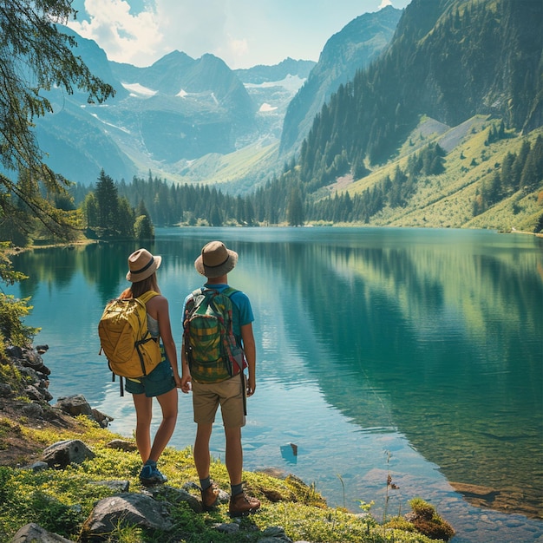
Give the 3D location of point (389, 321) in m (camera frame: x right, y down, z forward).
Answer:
(8.28, 3.51, 38.72)

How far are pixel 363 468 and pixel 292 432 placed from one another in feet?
11.3

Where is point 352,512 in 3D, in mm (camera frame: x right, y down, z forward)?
(1758, 5218, 11914)

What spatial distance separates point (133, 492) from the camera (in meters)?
7.91

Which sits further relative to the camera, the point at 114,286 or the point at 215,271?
the point at 114,286

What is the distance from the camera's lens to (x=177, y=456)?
1157 centimetres

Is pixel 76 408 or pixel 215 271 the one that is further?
pixel 76 408

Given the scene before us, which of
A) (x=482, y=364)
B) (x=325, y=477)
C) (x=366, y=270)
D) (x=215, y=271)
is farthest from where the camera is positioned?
(x=366, y=270)

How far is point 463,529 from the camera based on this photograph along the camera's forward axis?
11.4 metres

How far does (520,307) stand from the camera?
43.1 metres

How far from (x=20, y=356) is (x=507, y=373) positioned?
21.0 m

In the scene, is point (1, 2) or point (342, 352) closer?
point (1, 2)

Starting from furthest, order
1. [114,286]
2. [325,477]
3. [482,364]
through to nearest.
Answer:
1. [114,286]
2. [482,364]
3. [325,477]

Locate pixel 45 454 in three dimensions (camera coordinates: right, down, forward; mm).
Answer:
(-3752, 3032, 9125)

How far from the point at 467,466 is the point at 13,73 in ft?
50.1

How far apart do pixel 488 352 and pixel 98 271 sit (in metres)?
53.9

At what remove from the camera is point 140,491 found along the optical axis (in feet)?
26.4

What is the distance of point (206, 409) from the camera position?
26.2ft

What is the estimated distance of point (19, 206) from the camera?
47.6 feet

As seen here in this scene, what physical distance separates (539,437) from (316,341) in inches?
672

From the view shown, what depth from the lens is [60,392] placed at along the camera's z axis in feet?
70.2

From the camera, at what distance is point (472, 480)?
14.0m

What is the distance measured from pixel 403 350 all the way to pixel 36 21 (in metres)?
23.9
